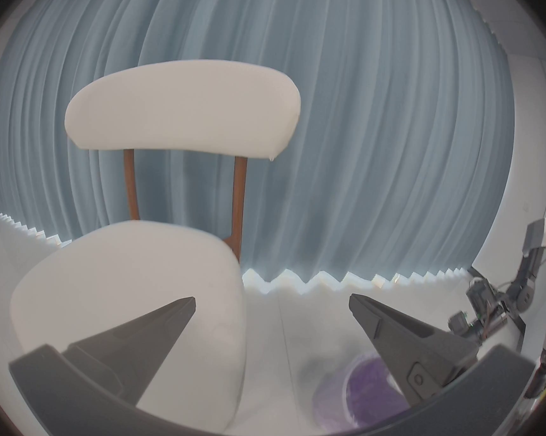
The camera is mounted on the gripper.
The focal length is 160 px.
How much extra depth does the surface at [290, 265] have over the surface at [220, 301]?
65.0 centimeters.

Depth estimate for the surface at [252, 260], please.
79.9 centimeters.

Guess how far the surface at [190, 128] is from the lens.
26.9 centimeters.

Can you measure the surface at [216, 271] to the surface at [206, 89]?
31.1 centimeters.

